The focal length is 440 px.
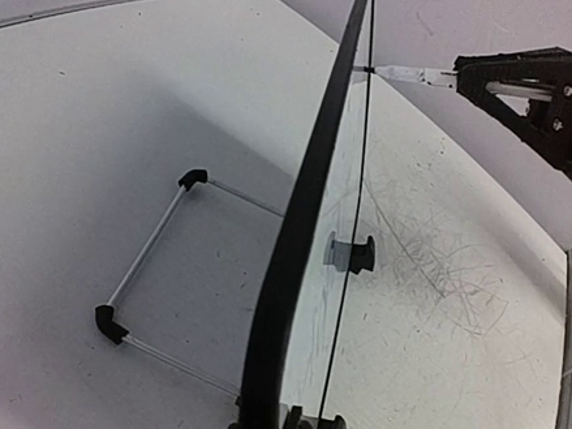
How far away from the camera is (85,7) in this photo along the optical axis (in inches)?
18.62

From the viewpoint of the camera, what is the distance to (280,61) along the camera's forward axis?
57.4cm

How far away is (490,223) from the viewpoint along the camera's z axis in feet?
1.865

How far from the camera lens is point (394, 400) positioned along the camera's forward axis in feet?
1.039

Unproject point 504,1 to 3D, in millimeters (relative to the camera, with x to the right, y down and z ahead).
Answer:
(340, -326, 576)

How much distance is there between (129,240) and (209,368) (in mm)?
105

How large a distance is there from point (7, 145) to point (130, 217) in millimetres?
118

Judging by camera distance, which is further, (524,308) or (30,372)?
(524,308)

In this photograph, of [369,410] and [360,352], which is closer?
[369,410]

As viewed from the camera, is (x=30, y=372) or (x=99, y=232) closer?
(x=30, y=372)

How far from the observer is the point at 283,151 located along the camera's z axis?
1.468 ft

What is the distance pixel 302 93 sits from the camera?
1.786 ft

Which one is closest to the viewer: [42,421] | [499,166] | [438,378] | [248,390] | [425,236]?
[248,390]

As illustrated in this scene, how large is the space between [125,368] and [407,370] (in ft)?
0.726

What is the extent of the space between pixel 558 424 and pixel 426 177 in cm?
34.4

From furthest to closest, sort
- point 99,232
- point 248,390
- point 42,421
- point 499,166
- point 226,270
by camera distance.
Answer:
point 499,166
point 226,270
point 99,232
point 42,421
point 248,390

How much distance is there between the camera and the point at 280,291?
2.93 inches

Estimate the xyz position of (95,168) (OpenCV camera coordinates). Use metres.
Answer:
(-0.148, -0.035, 0.323)

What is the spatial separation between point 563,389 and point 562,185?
0.353 metres

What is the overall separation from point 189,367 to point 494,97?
0.802ft

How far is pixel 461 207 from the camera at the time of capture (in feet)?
1.815

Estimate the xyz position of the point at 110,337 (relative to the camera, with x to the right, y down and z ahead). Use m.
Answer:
(-0.106, 0.074, 0.247)

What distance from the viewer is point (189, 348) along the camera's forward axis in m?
0.270
